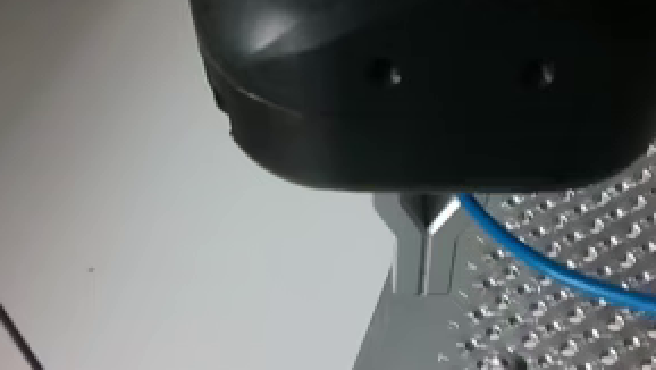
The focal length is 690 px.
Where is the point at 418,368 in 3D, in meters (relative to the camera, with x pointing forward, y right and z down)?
(0.369, 0.050, 0.101)

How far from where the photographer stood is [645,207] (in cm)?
39.0

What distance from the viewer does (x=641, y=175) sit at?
1.327 ft

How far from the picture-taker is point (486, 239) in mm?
409

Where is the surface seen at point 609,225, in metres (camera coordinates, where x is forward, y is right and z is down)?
(0.390, 0.163, 0.023)

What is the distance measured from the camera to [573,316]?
0.37 meters

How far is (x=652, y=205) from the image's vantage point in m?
0.39

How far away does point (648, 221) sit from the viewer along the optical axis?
38.4cm

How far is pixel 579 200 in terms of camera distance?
0.41m

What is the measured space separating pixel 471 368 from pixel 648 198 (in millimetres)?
146

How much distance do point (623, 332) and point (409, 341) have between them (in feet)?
0.37

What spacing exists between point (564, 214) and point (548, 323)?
73 mm

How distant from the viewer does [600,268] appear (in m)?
0.38

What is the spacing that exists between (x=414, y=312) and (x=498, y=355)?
0.06 meters

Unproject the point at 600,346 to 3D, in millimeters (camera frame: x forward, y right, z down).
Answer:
(347, 142, 84)

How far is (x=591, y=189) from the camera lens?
409mm
